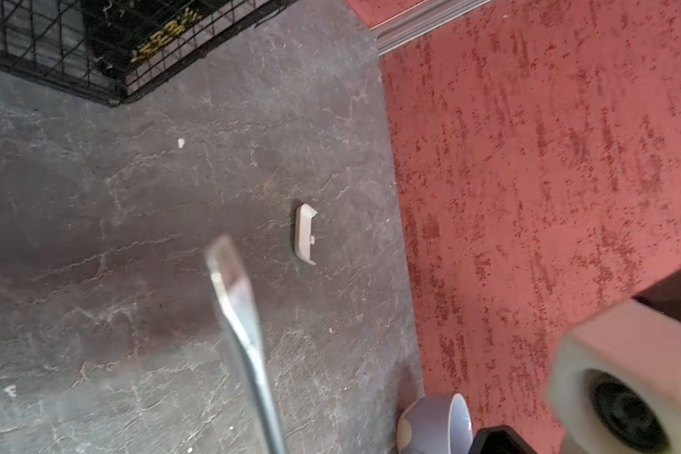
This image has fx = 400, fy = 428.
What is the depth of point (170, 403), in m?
0.26
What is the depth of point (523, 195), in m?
0.63
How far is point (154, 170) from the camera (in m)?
0.27
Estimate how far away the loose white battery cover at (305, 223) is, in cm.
39.3
